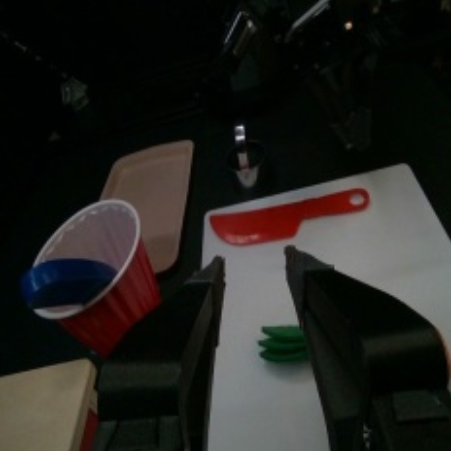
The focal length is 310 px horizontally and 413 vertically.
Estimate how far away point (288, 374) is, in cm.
30.6
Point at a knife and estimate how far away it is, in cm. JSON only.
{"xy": [282, 222], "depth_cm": 42.5}
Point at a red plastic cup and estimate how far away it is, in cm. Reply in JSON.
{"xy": [107, 232], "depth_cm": 37.0}
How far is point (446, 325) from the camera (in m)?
0.298
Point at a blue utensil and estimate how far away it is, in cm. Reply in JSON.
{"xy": [57, 282], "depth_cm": 22.3}
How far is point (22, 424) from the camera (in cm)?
21.7
